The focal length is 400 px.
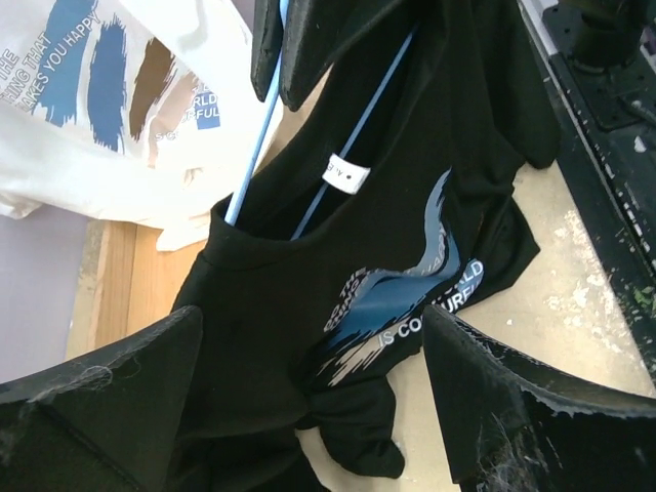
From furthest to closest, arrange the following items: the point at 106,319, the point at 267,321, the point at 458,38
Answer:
the point at 106,319 → the point at 458,38 → the point at 267,321

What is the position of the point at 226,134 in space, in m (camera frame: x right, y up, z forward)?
(-0.143, 0.153, 0.532)

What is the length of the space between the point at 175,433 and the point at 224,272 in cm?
5.9

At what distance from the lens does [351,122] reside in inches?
7.86

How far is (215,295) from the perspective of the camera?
0.16m

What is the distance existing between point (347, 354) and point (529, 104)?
30.2 centimetres

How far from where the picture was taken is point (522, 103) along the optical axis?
385mm

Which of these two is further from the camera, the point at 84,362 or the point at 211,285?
the point at 211,285

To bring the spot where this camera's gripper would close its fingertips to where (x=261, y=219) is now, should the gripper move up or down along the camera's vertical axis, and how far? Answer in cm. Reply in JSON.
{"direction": "up", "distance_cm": 3.8}

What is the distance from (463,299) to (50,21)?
53.0 cm

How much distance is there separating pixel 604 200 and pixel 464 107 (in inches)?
8.20

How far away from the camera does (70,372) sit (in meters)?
0.09

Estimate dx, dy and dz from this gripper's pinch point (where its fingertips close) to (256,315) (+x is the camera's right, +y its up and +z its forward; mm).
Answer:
(-27, -6, 38)

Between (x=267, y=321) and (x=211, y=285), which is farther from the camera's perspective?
(x=267, y=321)

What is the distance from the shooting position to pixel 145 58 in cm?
49.6

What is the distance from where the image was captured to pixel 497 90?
379mm

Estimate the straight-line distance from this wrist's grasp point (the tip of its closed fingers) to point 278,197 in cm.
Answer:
5.8

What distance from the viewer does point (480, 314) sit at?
408 mm

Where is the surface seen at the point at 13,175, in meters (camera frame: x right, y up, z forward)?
(-0.393, 0.091, 0.485)

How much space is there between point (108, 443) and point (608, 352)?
40.9 cm

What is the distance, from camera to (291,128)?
591 mm

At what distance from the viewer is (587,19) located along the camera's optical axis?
15.81 inches

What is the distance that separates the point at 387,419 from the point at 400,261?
0.538 ft

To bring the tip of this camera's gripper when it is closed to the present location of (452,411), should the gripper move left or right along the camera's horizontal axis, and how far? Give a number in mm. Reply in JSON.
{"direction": "right", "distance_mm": 43}

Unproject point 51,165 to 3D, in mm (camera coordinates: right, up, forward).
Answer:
(-366, 109, 513)

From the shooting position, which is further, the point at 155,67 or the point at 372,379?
the point at 155,67

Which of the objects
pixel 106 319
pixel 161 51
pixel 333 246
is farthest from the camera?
pixel 106 319
